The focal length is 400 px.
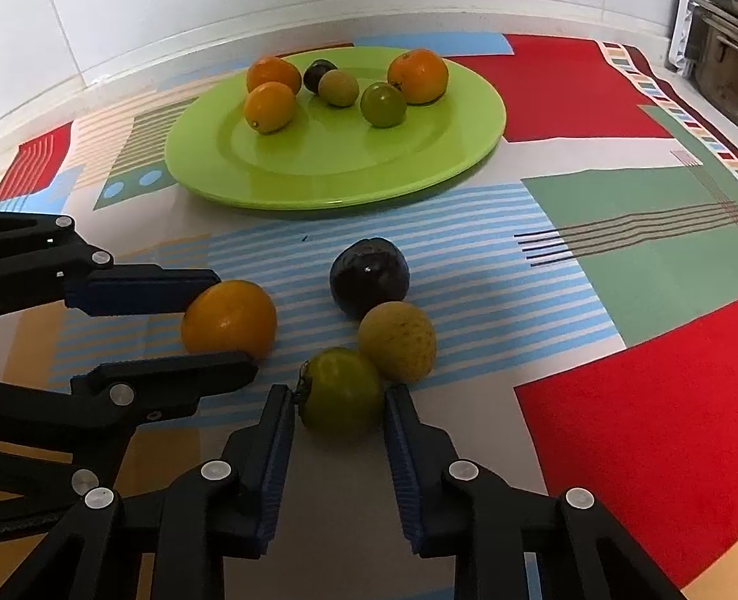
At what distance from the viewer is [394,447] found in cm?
9.7

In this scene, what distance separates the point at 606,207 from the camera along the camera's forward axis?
0.186m

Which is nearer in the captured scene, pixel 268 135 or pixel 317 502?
pixel 317 502

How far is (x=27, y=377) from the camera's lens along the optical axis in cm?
14.0

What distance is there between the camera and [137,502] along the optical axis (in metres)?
0.065

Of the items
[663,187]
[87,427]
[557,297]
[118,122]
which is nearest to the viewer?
[87,427]

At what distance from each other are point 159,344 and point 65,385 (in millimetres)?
55

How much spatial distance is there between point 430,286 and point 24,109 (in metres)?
0.459

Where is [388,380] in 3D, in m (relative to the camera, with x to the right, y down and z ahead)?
(0.007, 0.027, 0.129)

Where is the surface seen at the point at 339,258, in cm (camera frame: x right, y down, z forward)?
(-1.1, -1.5, 14.5)

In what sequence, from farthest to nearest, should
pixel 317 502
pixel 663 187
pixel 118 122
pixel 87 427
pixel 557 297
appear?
pixel 118 122, pixel 663 187, pixel 557 297, pixel 317 502, pixel 87 427

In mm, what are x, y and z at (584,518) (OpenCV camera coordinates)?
(43, 43, 61)

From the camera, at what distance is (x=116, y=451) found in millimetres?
81

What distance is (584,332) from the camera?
14.3 cm

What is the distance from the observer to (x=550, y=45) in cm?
31.9

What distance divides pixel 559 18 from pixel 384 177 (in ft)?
1.136

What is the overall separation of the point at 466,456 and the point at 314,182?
0.143 m

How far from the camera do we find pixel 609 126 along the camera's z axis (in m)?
0.241

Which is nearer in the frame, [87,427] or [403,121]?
[87,427]

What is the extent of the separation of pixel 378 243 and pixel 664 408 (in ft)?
0.434

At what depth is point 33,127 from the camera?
27.8 centimetres
